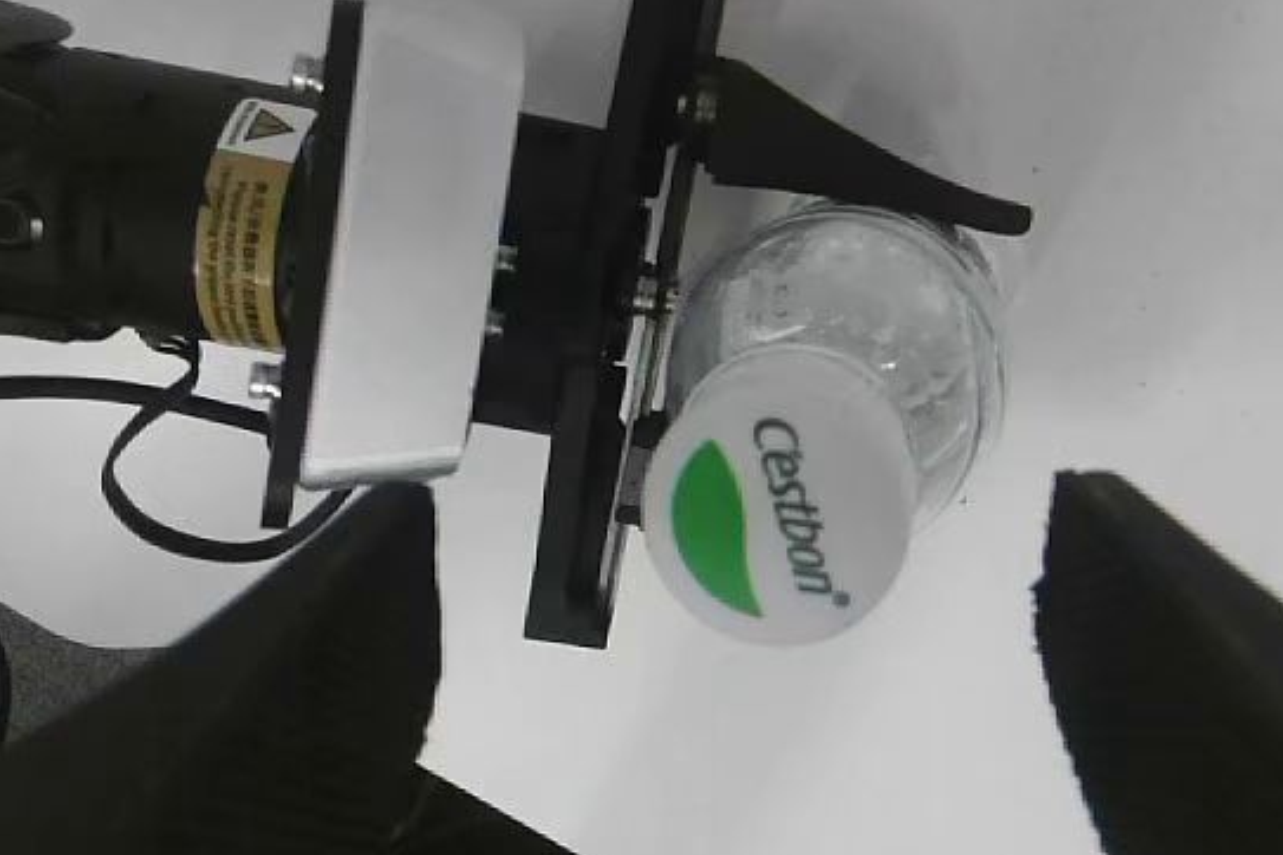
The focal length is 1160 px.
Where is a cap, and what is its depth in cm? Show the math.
Pixel: (783, 480)
Opposite edges: (719, 626), (850, 364)
Size in the image = sqrt((850 - 719)^2 + (626 - 364)^2) = 293 px
Actual size ≈ 3.4 cm
Depth = focal length * actual size / size in the image = 1160 * 3.4 / 293 = 13.5 cm
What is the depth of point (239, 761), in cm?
7.8
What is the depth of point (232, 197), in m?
0.219
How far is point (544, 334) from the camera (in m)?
0.212
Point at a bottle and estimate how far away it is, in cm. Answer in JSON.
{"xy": [835, 386], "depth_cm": 13.2}
